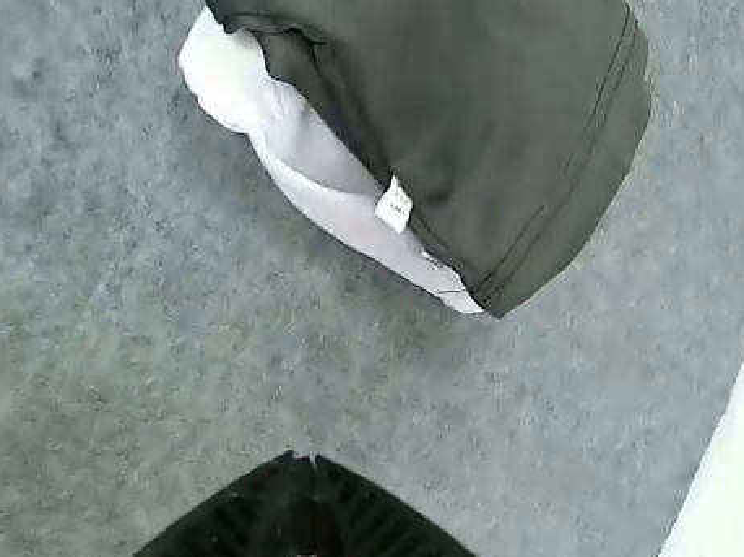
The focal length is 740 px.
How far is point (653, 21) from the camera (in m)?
0.367
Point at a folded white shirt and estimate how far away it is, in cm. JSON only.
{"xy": [286, 135], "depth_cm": 22.8}
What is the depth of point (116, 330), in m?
0.244
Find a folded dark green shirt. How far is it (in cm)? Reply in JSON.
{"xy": [471, 111], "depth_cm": 24.2}
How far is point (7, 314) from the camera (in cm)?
22.5
